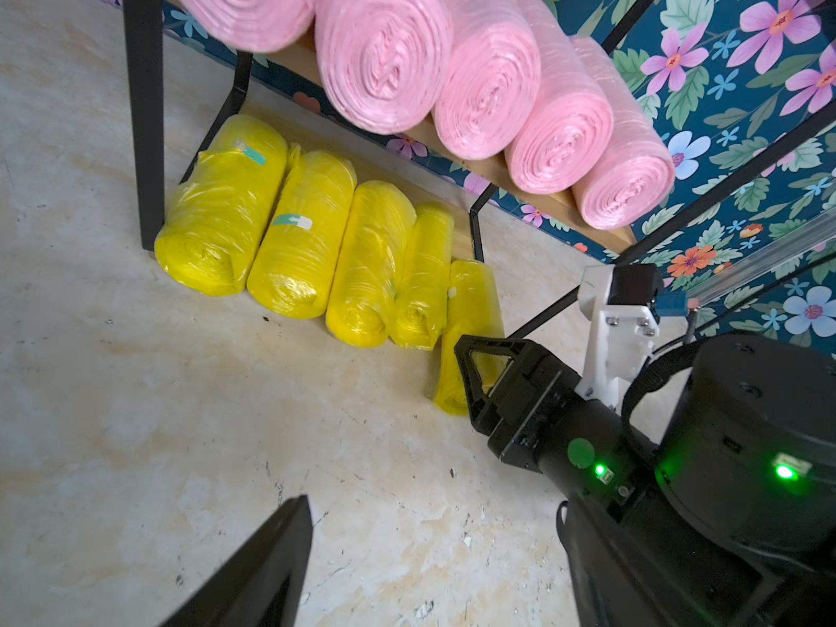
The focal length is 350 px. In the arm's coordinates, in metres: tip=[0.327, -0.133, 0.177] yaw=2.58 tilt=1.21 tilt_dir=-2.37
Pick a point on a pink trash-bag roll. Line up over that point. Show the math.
Pink trash-bag roll: at (557, 147)
Spot straight below the gripper: (297, 567)
Gap right in the picture ~ 0.031 m
Gap up in the picture ~ 0.139 m
Picture right, in the arm's axes = (cos(yaw), sin(yaw)) = (cos(2.58), sin(2.58)) = (-0.846, 0.533)
Picture up, in the arm's axes = (-sin(yaw), cos(yaw)) = (-0.533, -0.846)
Move = gap right * picture right + gap up * picture up = 0.031 * (-0.846, 0.533) + 0.139 * (-0.533, -0.846) = (-0.100, -0.101) m
New position = tip + move = (0.327, -0.133) + (-0.100, -0.101) = (0.227, -0.234) m
Distance to move = sqrt((-0.100)**2 + (-0.101)**2) = 0.142 m
Lined up already (within 0.02 m)? 0.142 >= 0.02, so no
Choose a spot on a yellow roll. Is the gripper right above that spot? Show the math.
Yellow roll: at (219, 207)
Spot straight below the gripper: (297, 567)
Gap right in the picture ~ -0.108 m
Gap up in the picture ~ 0.170 m
Picture right, in the arm's axes = (cos(yaw), sin(yaw)) = (cos(2.58), sin(2.58)) = (-0.846, 0.533)
Picture up, in the arm's axes = (-sin(yaw), cos(yaw)) = (-0.533, -0.846)
Move = gap right * picture right + gap up * picture up = -0.108 * (-0.846, 0.533) + 0.170 * (-0.533, -0.846) = (0.001, -0.201) m
New position = tip + move = (0.327, -0.133) + (0.001, -0.201) = (0.328, -0.334) m
Distance to move = sqrt(0.001**2 + (-0.201)**2) = 0.201 m
Lined up (within 0.02 m)? 0.201 >= 0.02, so no
